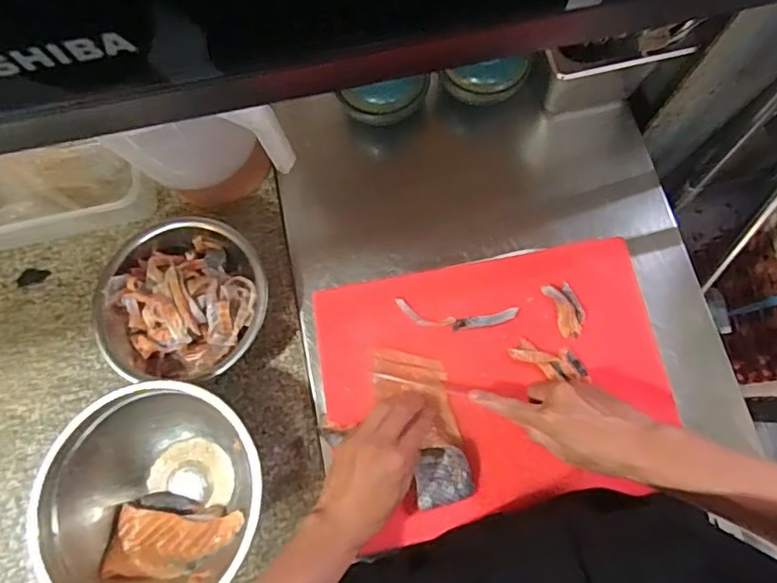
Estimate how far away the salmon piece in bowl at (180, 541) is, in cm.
59.0
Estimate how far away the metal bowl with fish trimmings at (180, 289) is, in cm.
65.0
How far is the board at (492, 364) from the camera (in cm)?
63.5
